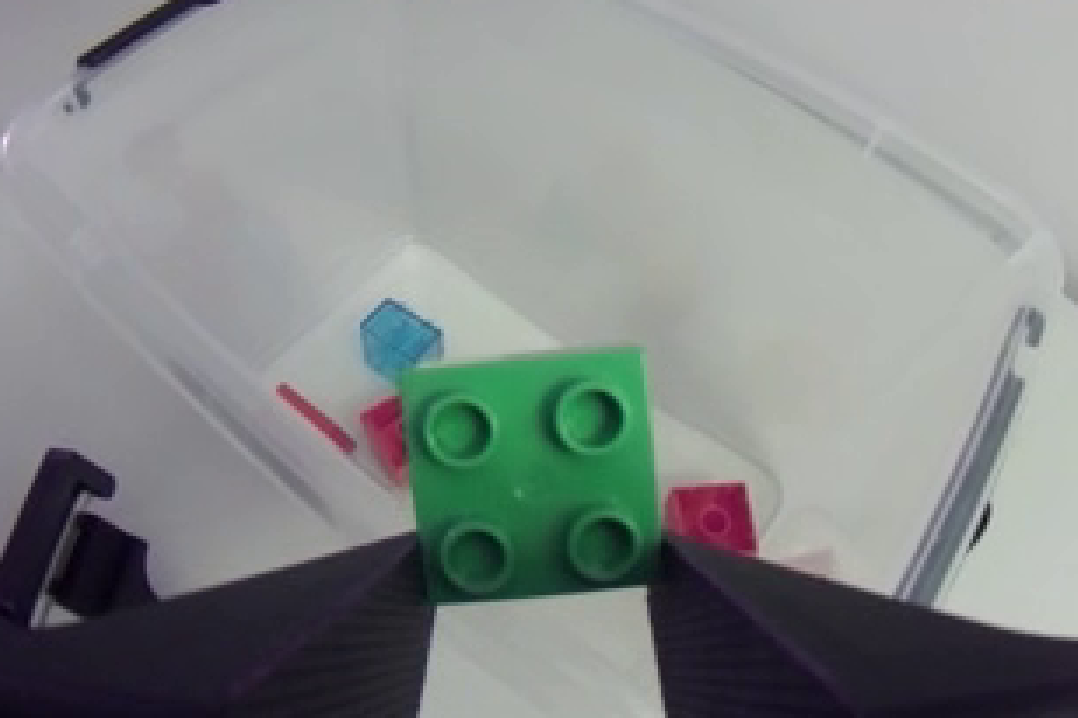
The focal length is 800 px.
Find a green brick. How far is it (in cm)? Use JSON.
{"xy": [537, 467], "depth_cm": 10.2}
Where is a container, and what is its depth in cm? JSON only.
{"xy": [869, 120], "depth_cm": 22.3}
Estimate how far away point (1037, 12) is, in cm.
35.0
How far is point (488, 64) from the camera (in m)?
0.301
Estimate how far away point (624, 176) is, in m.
0.295
